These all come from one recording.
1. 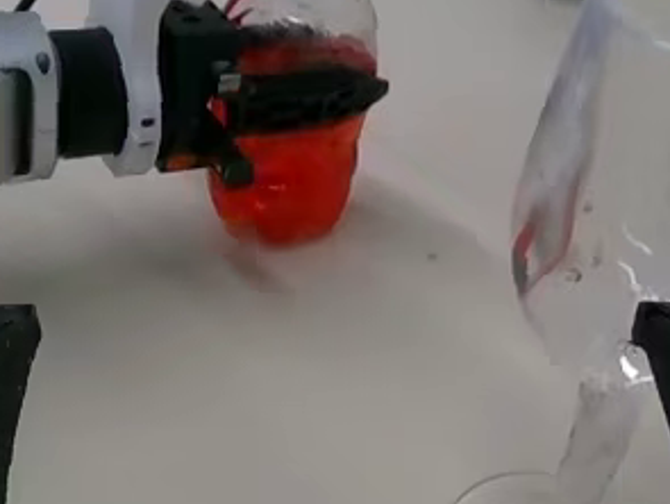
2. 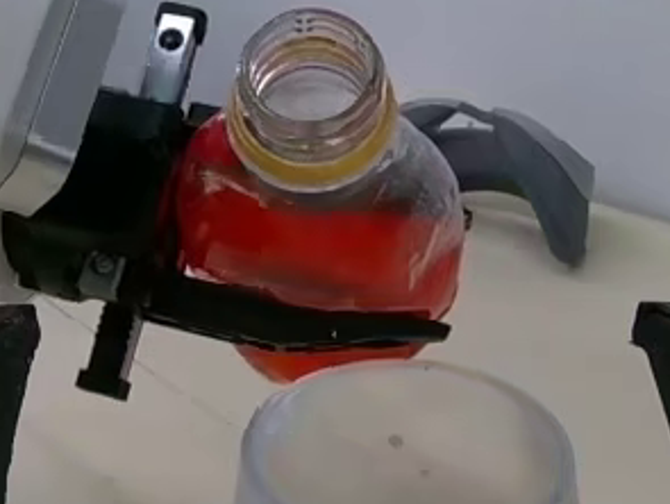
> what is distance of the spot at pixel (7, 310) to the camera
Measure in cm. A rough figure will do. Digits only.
10
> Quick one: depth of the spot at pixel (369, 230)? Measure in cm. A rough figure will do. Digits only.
20
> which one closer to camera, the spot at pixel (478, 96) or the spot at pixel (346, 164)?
spot at pixel (346, 164)
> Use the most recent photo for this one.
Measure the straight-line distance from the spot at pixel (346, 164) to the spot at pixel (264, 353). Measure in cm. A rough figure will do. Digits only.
7
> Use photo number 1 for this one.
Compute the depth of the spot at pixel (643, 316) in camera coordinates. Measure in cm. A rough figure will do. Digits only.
11
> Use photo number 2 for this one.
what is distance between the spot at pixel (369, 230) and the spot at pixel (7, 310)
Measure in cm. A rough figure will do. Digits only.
11
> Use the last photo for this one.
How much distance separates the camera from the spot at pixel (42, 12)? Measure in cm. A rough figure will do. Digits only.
16
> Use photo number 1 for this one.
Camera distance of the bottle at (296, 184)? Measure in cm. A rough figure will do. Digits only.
38
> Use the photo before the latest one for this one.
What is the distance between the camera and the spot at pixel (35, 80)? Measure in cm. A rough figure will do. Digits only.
29
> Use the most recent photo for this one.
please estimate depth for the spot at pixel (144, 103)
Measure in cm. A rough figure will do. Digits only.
20
